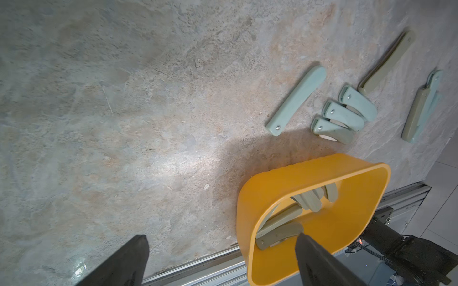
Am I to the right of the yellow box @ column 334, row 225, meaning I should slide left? Nope
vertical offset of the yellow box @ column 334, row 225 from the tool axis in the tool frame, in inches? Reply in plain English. You'd move 6.6 in down.
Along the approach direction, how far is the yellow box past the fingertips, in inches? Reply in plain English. The yellow box is 5.8 in ahead.
